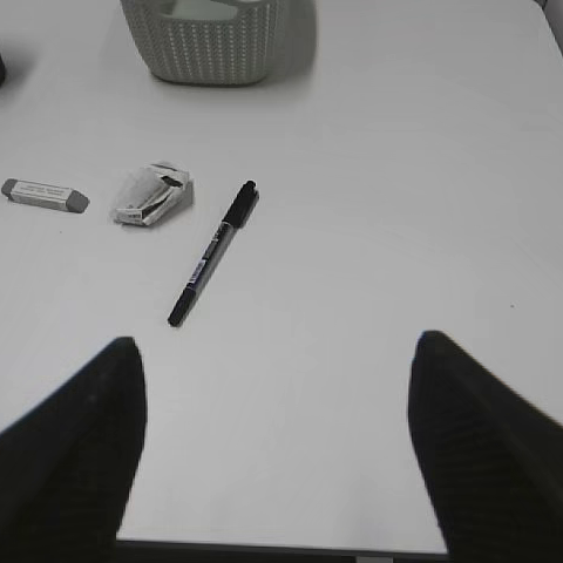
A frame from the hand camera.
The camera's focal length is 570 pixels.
required lateral move for the pen at (244, 202):
Left.
the pen at (244, 202) approach depth from the fingertips:
33 cm.
